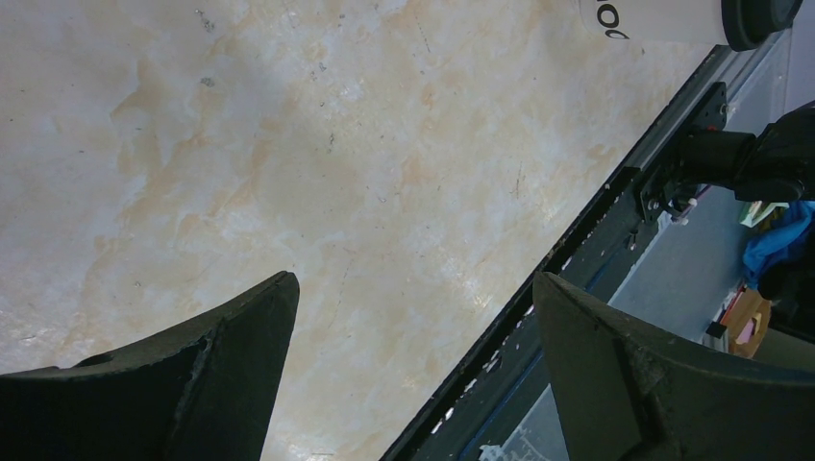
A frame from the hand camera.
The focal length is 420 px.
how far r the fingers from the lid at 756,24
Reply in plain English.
27.2 cm.
